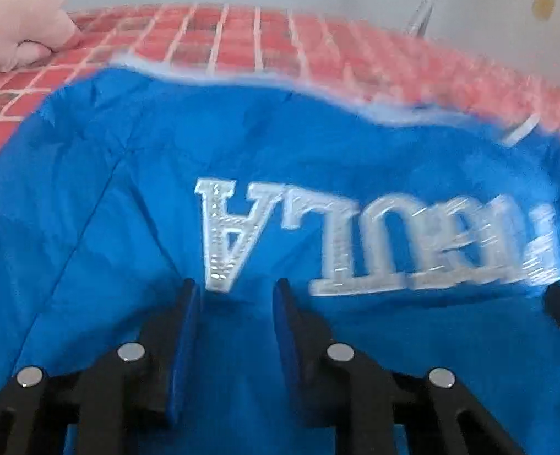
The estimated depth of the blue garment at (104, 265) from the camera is 11.7 cm.
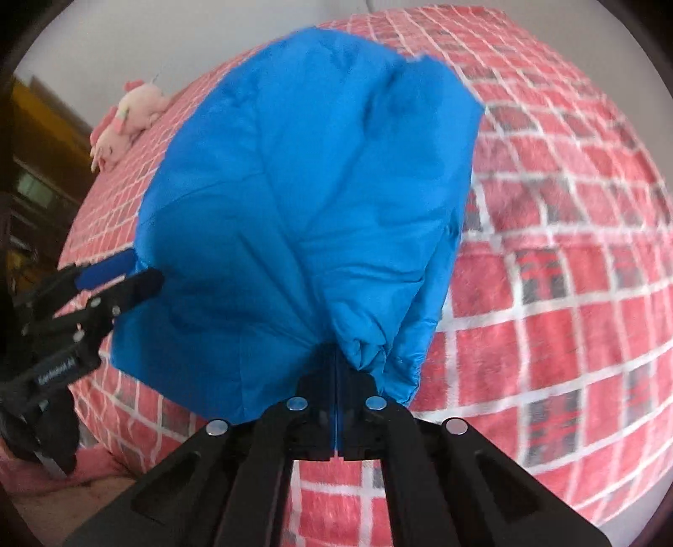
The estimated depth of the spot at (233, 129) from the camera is 13.9 cm.
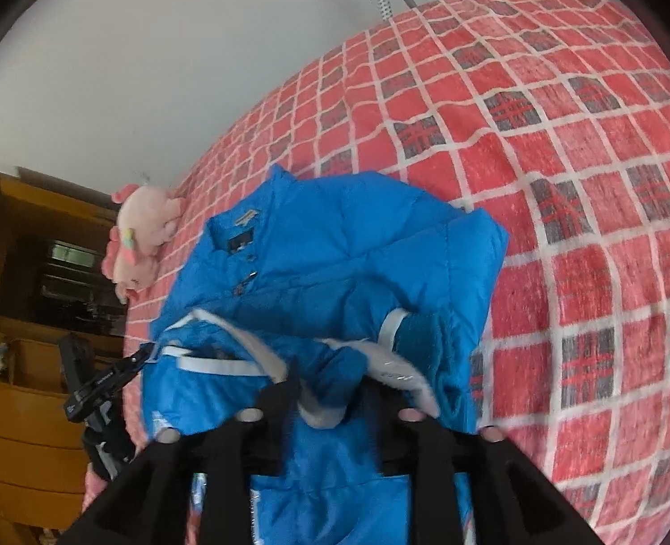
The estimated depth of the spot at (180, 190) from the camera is 66.4 cm.
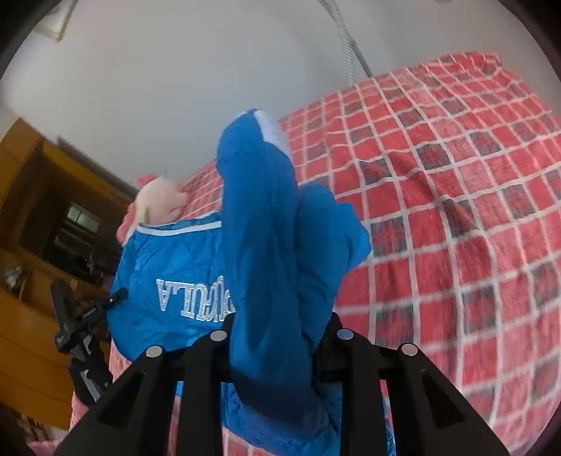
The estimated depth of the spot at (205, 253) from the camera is 29.3 cm.
